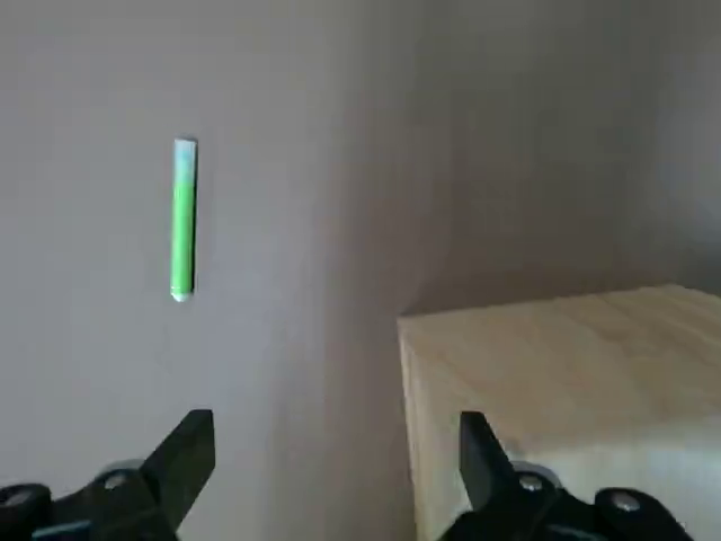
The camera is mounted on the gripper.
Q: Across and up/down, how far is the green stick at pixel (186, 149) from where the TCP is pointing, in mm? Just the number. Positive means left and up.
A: 138, 128
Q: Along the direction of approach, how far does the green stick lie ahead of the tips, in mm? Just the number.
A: 212
